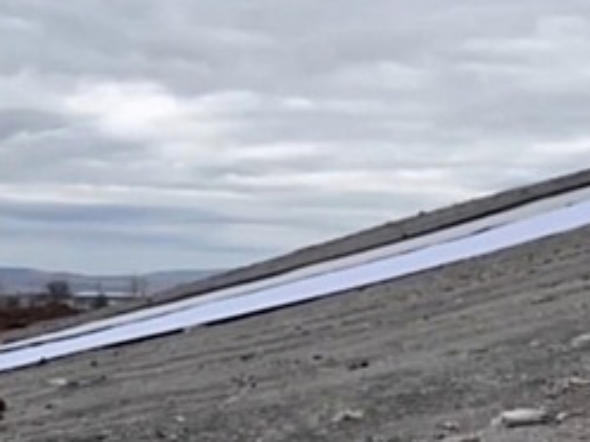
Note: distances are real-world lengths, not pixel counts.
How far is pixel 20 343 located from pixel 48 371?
4.54 metres

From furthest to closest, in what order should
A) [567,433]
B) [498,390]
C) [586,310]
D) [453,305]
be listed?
[453,305] → [586,310] → [498,390] → [567,433]

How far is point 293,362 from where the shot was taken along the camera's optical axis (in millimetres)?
10740

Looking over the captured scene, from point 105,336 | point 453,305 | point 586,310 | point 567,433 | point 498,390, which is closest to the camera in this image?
point 567,433

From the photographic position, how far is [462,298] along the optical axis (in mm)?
13123

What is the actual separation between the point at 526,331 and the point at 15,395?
3855 mm

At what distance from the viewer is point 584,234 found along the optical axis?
645 inches

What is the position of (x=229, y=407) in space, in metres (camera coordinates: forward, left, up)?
(9.14, 0.41, -1.16)

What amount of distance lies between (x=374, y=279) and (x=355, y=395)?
23.8 feet

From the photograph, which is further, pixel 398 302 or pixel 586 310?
pixel 398 302

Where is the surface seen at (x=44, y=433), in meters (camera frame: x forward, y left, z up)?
(8.87, 1.51, -1.28)

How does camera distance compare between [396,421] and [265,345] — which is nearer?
[396,421]

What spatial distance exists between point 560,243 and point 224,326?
13.1ft

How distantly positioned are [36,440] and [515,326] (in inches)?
149

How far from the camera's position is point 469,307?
40.5 feet

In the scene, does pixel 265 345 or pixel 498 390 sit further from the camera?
pixel 265 345

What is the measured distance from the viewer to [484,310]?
1199cm

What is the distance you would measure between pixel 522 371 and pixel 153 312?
10.1m

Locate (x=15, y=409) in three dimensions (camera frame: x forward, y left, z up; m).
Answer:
(10.19, 1.93, -1.31)

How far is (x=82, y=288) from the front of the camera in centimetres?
4112

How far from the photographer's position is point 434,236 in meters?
20.0

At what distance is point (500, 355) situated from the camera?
947 centimetres

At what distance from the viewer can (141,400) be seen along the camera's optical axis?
9895 millimetres
